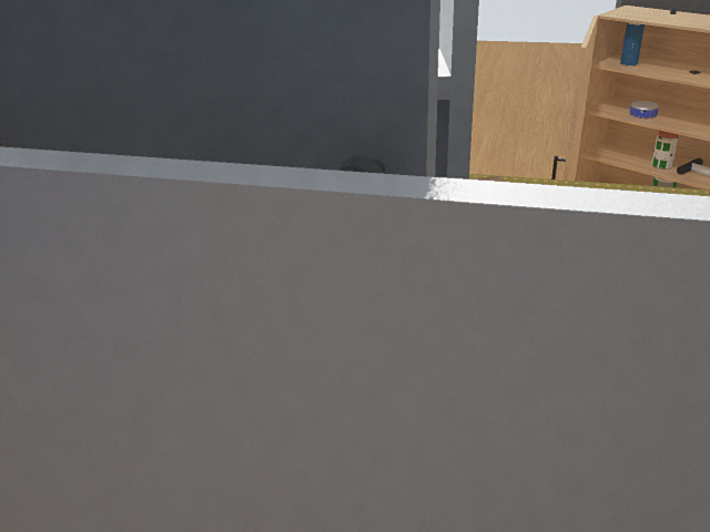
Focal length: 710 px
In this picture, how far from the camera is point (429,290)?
approximately 28.2 cm

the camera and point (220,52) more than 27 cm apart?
yes

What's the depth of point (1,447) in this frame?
approximately 40.6 cm

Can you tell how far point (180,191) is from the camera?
approximately 28.6 cm

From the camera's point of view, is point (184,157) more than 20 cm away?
yes

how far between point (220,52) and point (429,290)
approximately 20.2 cm

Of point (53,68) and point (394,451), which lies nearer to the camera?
point (394,451)

